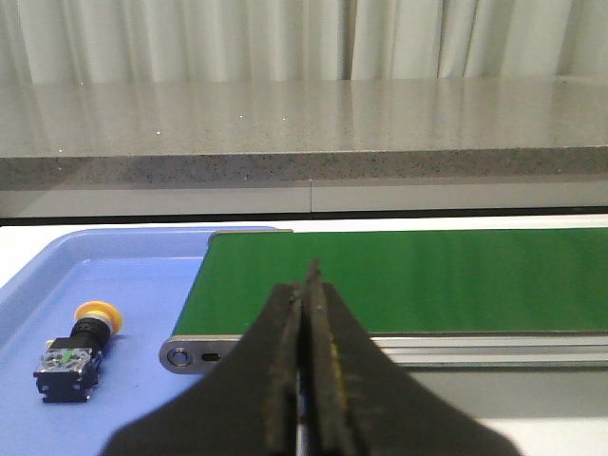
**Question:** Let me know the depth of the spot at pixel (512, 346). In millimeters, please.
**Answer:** Around 304 millimeters.

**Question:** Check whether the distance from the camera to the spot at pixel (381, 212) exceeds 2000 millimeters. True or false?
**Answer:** False.

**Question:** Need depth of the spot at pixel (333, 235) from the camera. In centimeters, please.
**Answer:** Around 43.6 centimeters.

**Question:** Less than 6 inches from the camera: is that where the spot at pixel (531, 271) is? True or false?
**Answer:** False.

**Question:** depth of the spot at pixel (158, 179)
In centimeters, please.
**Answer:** Around 60.9 centimeters.

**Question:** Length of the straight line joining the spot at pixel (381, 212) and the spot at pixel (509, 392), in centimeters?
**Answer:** Around 32.5 centimeters.

